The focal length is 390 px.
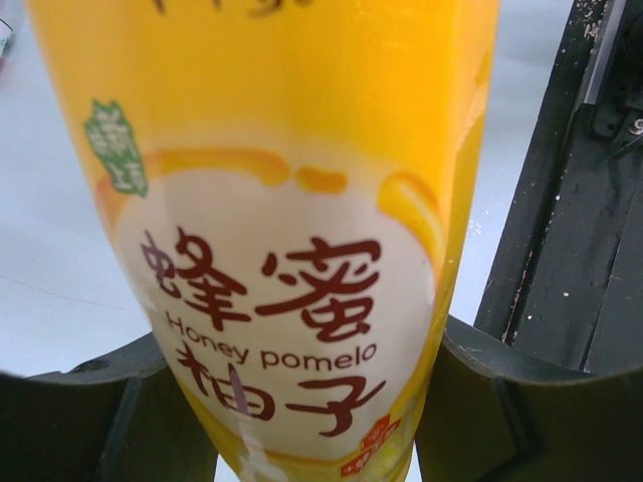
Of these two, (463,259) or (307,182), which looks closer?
(307,182)

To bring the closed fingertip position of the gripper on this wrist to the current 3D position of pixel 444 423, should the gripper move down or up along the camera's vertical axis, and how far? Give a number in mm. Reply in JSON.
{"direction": "down", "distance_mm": 25}

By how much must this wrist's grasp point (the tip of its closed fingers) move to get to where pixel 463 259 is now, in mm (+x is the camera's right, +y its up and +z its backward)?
(135, 3, -228)

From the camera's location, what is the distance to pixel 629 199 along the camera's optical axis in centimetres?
35.5

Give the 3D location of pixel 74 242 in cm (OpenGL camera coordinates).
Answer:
(-29.1, 0.2, -45.2)

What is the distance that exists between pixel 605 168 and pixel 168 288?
425 mm

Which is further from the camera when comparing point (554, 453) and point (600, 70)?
point (600, 70)

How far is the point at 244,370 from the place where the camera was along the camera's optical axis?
64 millimetres

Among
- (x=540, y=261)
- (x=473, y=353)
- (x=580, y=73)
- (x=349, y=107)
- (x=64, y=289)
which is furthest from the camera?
(x=64, y=289)

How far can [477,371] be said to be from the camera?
0.071 metres

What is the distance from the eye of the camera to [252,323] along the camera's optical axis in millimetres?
59

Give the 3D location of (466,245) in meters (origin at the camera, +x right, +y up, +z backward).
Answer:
(0.137, -0.001, -0.379)

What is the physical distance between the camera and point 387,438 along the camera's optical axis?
84mm

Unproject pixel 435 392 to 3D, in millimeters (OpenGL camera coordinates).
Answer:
(28, -37, -97)

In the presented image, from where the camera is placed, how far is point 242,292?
56mm

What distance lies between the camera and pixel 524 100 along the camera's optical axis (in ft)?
1.288

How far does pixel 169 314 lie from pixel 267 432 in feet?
0.096

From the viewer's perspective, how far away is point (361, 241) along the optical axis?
0.177ft

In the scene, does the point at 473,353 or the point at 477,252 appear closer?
the point at 473,353

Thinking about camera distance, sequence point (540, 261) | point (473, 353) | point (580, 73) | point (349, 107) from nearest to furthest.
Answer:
point (349, 107) < point (473, 353) < point (540, 261) < point (580, 73)

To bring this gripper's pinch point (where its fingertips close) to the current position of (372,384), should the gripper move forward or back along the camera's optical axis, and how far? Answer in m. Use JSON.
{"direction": "back", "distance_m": 0.080}

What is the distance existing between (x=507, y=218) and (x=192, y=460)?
1.186 ft

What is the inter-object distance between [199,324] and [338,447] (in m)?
0.037

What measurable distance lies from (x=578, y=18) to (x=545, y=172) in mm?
172

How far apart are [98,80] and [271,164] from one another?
0.023m

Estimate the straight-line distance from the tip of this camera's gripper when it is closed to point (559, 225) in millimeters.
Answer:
311

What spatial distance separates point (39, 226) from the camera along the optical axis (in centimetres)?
46.4
